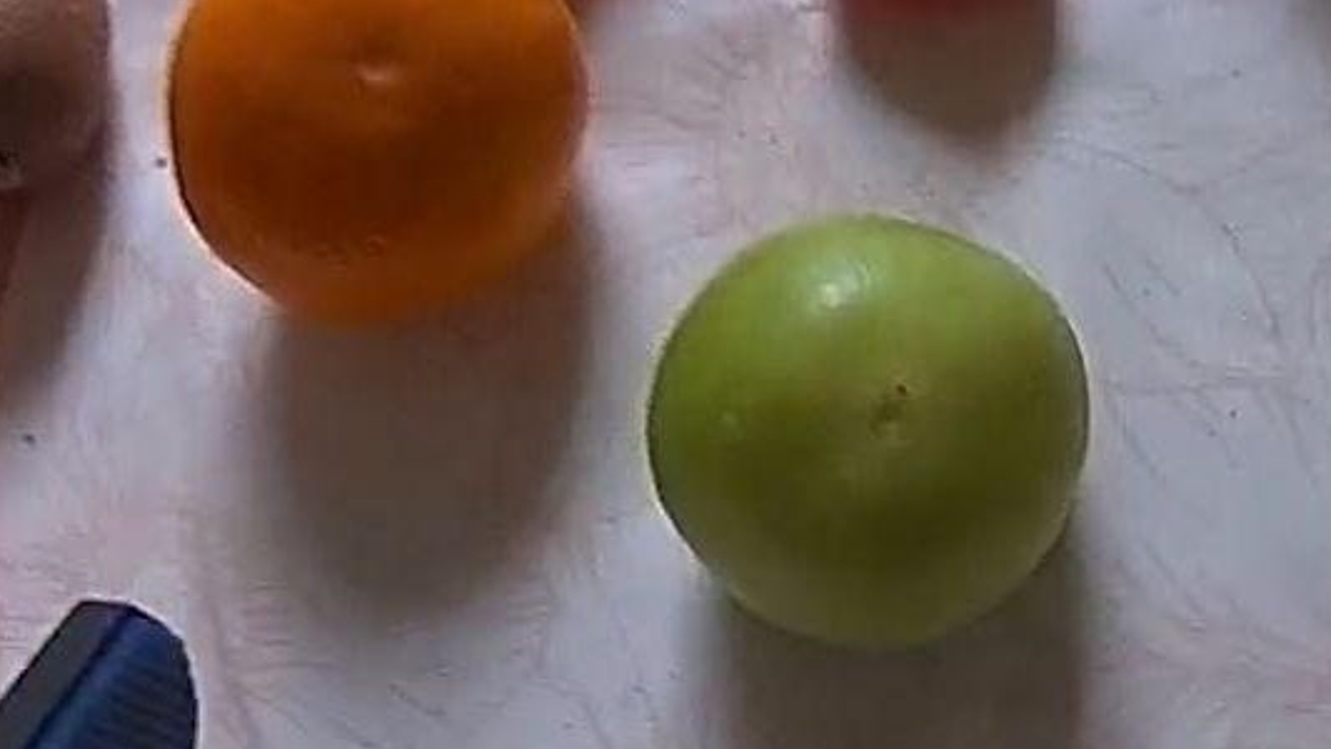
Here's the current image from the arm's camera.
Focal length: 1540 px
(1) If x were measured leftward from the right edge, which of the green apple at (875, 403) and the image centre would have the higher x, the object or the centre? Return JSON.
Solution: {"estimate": "the centre"}
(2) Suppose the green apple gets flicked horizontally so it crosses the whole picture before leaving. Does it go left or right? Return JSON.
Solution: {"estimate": "left"}
